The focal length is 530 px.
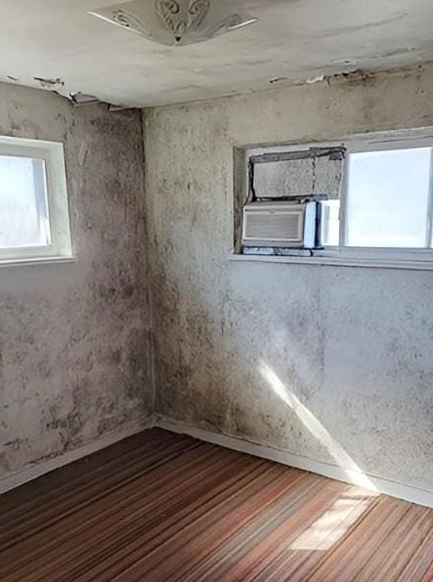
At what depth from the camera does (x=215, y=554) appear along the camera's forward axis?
2.41 meters

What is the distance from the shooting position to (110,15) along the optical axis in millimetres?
1781

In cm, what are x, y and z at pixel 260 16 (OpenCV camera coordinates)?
(16, -97, 195)

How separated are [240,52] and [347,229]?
113cm

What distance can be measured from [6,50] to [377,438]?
2.65m

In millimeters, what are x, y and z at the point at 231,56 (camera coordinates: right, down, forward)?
(67, -1046, 2447)

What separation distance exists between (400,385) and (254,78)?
1.80m

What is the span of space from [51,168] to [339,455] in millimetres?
2448

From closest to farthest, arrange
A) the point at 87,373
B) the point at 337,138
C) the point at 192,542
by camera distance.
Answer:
the point at 192,542 → the point at 337,138 → the point at 87,373

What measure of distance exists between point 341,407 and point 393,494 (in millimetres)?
549

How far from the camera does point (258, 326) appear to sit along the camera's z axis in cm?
336

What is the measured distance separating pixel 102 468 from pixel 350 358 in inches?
66.4

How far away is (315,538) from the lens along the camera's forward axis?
2.52 metres

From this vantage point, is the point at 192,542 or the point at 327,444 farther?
the point at 327,444

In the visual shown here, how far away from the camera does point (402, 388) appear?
281 centimetres

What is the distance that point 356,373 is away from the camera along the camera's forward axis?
297 centimetres

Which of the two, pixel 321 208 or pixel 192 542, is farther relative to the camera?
pixel 321 208

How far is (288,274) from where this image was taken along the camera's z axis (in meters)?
3.19

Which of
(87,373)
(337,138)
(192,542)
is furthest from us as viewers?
(87,373)

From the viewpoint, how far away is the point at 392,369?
2831mm

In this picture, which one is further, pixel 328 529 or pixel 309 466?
pixel 309 466

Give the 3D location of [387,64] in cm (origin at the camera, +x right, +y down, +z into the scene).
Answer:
(82, -108, 261)

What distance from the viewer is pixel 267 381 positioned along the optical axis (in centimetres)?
336
